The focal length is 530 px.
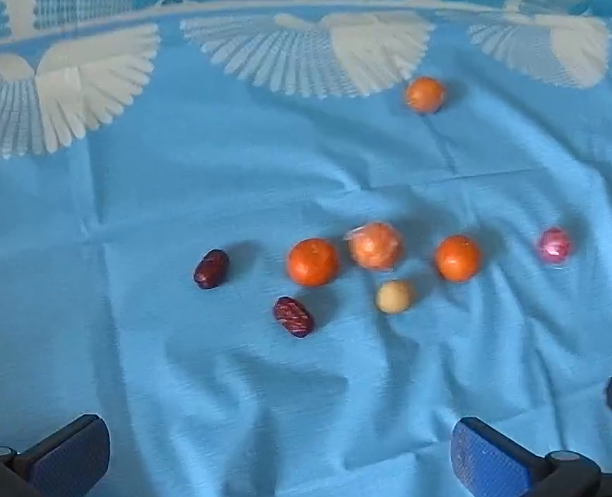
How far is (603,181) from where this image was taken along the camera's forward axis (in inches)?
19.24

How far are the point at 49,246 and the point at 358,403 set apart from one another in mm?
269

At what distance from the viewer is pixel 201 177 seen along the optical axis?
1.426 ft

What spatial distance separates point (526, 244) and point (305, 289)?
210 millimetres

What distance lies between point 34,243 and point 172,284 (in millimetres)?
123

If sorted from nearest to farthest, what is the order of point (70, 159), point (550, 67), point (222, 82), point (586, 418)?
point (586, 418)
point (70, 159)
point (222, 82)
point (550, 67)

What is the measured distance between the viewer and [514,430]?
36.3 centimetres

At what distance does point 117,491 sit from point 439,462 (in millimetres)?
225

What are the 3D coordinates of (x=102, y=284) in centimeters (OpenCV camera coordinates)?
(-15.5, 2.5, 38.0)

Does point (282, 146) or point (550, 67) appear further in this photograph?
point (550, 67)

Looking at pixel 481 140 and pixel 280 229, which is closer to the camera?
pixel 280 229

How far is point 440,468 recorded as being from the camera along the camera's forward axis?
1.122ft

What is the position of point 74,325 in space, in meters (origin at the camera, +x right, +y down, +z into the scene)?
(-0.172, 0.055, 0.362)

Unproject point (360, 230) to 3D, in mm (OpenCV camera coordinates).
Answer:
(41, -14, 404)

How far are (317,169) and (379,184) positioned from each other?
0.181ft

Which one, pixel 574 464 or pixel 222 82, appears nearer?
pixel 574 464

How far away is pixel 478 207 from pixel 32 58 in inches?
18.22

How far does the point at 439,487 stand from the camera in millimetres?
335

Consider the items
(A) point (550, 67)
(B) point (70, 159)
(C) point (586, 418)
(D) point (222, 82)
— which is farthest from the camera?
(A) point (550, 67)

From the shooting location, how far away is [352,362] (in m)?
0.38

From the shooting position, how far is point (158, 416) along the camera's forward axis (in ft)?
1.11

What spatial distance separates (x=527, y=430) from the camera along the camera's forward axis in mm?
364

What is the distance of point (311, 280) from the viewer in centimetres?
39.1
